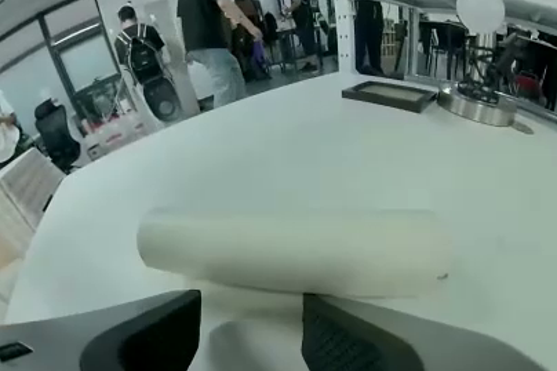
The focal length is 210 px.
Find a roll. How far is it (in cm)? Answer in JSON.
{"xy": [343, 254], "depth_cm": 8.9}
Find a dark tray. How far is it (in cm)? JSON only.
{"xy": [401, 97], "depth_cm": 29.5}
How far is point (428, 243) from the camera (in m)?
0.079
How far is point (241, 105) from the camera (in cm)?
43.7
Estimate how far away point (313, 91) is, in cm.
42.5
